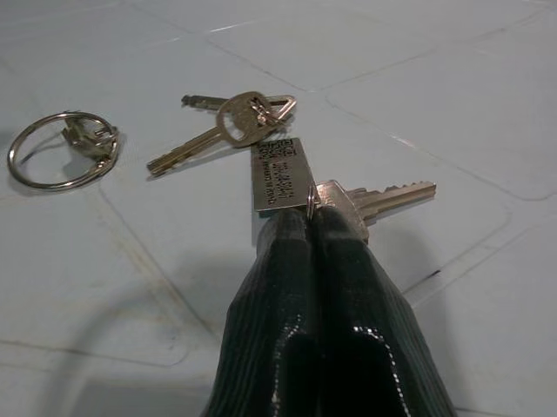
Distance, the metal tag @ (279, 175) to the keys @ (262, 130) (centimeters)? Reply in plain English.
distance from the metal tag @ (279, 175) to the keys @ (262, 130) is roughly 2.2 cm
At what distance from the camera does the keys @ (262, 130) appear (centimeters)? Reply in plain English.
In camera coordinates, the keys @ (262, 130) has a depth of 14.0 cm.
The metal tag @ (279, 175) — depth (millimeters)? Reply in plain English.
The camera sees the metal tag @ (279, 175) at a depth of 153 mm.
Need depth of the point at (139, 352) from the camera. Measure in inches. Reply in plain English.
The z-distance from the camera to the point at (139, 352) is 3.4 in.
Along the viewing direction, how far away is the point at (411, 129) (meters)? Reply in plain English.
In camera coordinates, the point at (411, 129) has a depth of 0.146 m.
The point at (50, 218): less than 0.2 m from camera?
Yep.
